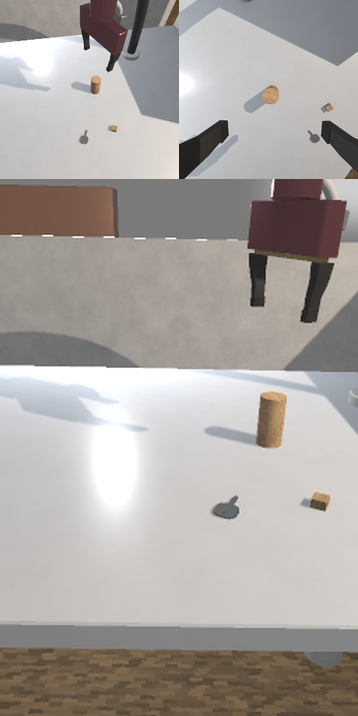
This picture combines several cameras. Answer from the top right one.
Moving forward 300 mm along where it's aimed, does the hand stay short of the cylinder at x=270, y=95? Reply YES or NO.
NO.

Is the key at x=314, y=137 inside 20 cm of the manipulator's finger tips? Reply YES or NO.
NO.

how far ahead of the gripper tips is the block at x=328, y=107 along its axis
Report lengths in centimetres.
18.0 cm.

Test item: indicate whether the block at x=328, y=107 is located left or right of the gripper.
Right.

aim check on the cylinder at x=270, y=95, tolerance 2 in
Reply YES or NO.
YES.

